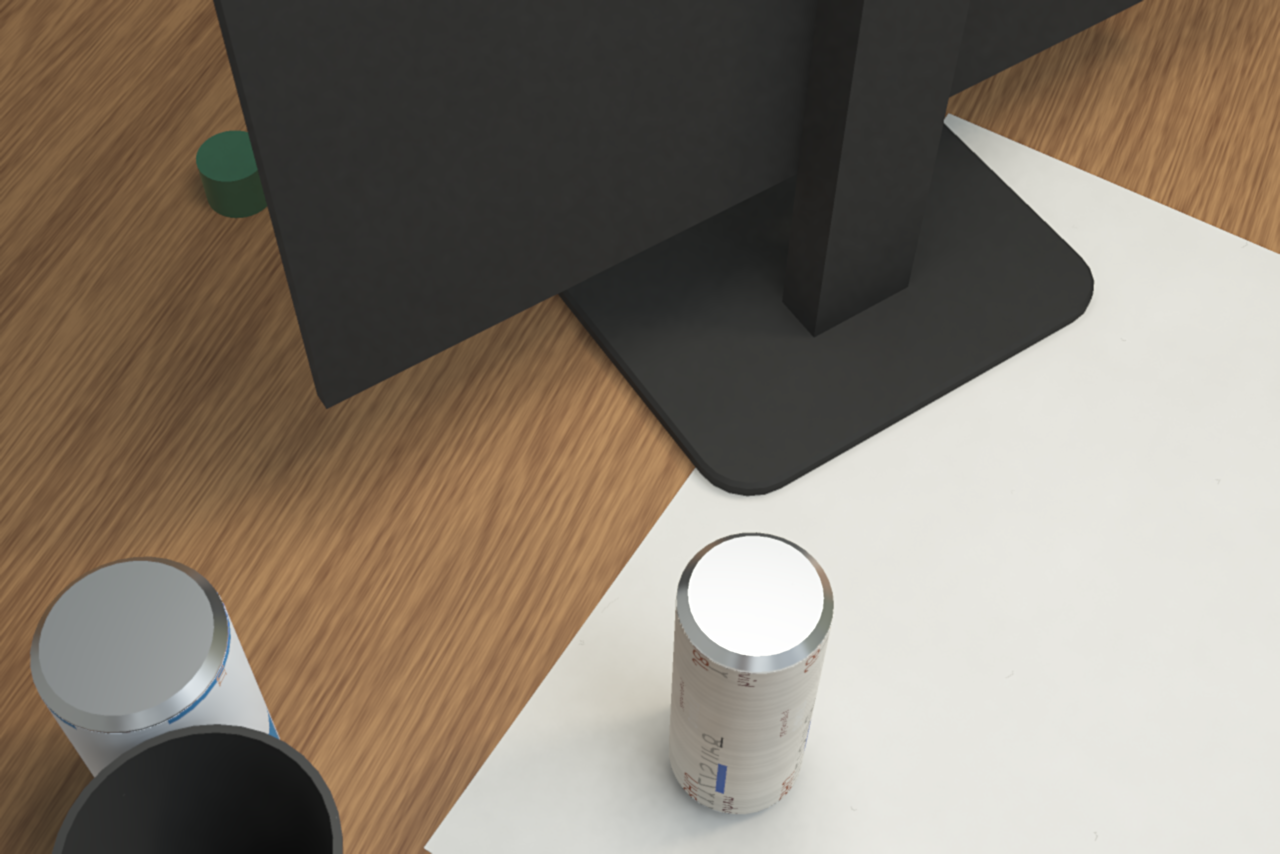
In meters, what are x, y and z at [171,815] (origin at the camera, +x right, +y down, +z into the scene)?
(-0.162, 0.134, 0.588)

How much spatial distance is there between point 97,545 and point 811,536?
12.11 inches

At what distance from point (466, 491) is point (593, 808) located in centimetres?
15.7

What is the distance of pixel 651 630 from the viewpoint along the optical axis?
70.9 centimetres

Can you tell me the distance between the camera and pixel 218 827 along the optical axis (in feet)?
1.989

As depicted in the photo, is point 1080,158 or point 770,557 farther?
point 1080,158

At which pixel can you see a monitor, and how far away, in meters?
(633, 145), 0.645 meters

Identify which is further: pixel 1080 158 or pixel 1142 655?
pixel 1080 158

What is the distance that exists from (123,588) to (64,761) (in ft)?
0.436

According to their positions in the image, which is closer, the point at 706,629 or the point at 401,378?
the point at 706,629

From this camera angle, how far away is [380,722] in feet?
2.252

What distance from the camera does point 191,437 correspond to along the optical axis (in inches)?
30.04

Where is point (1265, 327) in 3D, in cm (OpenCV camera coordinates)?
(29.4, -4.7, 80.0)

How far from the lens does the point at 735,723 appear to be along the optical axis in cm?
59.1

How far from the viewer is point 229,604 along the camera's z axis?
0.716m

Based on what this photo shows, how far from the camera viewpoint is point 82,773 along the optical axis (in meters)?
0.673

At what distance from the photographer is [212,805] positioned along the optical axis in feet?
1.951

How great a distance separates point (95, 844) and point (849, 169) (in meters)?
0.383
